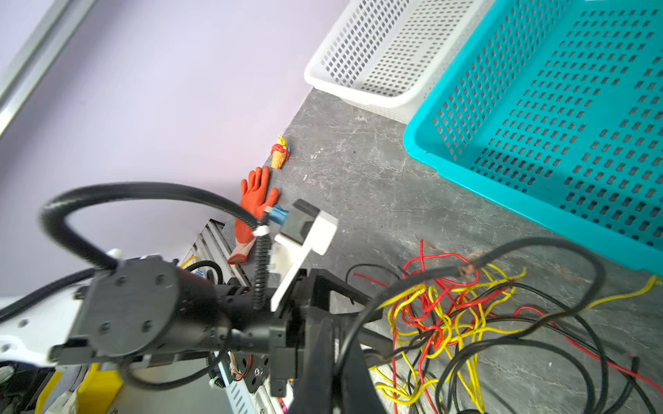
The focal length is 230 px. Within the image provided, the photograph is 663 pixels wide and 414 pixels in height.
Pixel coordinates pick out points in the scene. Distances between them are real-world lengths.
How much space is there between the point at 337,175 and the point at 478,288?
0.916 feet

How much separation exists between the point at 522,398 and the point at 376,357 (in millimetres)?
252

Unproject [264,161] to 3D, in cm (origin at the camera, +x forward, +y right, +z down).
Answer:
(67.4, -20.6, -10.2)

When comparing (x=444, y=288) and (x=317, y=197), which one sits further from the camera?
(x=317, y=197)

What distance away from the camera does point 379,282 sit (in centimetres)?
32.8

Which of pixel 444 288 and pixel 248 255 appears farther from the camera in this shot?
pixel 248 255

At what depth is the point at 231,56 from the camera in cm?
52.6

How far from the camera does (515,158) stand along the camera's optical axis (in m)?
0.290

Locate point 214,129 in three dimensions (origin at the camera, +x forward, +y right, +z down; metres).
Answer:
(0.558, -0.291, -0.157)

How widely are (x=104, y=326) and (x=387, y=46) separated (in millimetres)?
578

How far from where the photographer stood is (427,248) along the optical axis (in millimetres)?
311

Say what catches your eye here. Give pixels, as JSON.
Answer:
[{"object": "black cable", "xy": [538, 242]}]

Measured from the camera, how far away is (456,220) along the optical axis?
303 mm

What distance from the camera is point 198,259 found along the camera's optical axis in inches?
23.99

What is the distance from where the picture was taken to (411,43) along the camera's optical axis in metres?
0.459

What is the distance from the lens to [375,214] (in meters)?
0.372

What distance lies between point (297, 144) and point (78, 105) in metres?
0.392
